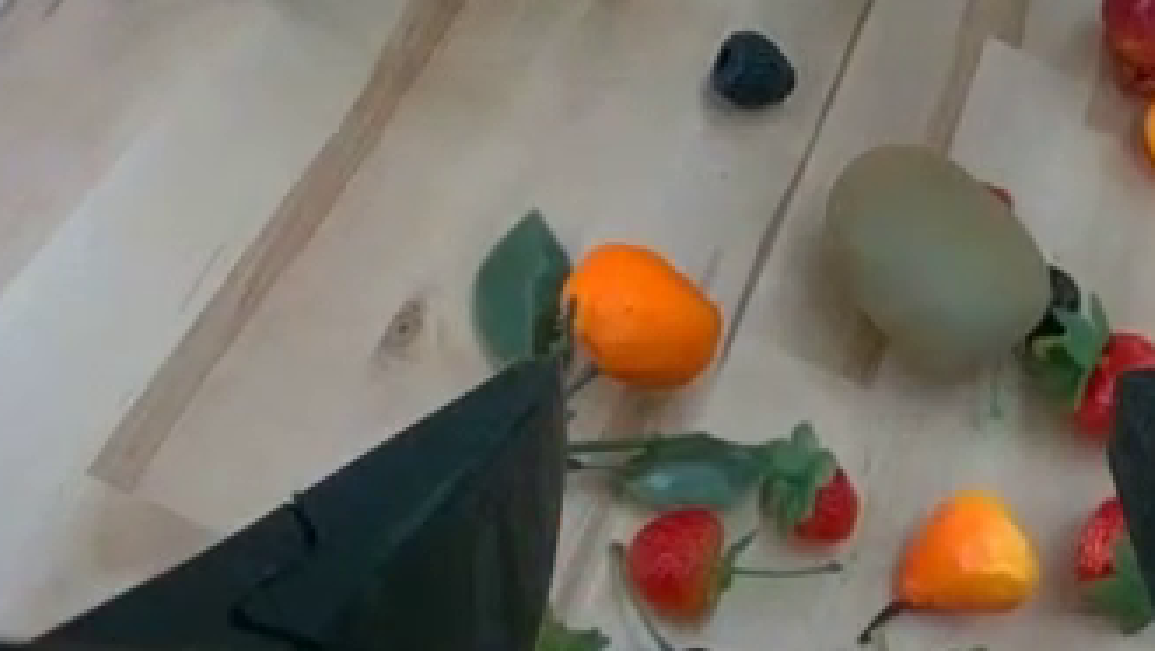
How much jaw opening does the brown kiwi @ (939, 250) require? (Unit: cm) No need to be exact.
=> Approximately 7 cm.
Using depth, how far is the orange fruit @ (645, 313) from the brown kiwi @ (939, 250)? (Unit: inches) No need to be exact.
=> Approximately 3 in.
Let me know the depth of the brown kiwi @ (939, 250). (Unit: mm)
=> Approximately 320 mm.
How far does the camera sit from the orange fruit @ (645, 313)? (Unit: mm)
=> Approximately 286 mm.
